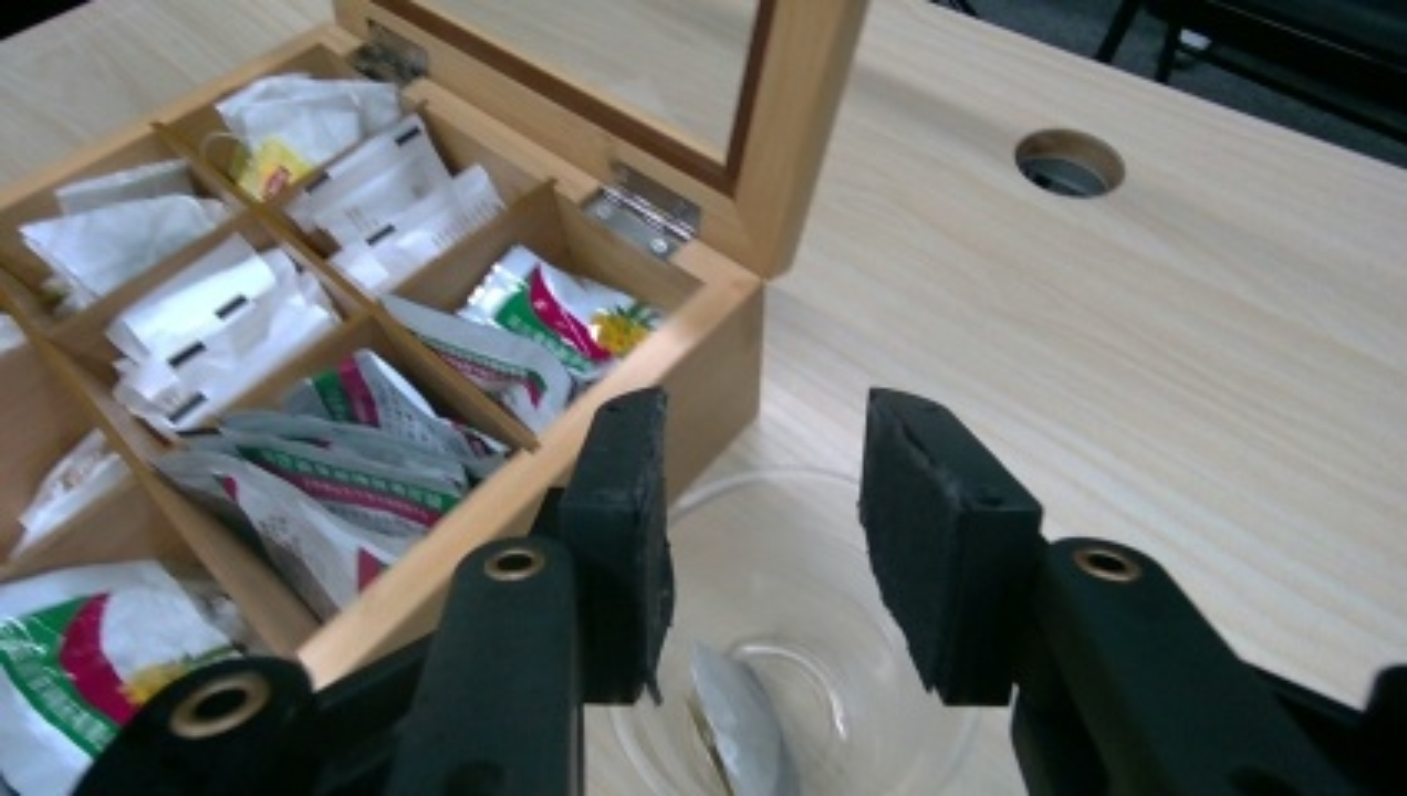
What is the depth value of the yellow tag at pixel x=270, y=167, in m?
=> I'd estimate 0.26 m.
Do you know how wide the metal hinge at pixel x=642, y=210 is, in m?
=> 0.02 m
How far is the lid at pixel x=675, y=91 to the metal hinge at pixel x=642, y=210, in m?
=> Roughly 0.19 m in a straight line.
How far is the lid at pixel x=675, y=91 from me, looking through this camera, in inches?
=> The camera is 15 in from the lid at pixel x=675, y=91.
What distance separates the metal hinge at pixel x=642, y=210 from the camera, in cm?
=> Roughly 22 cm.
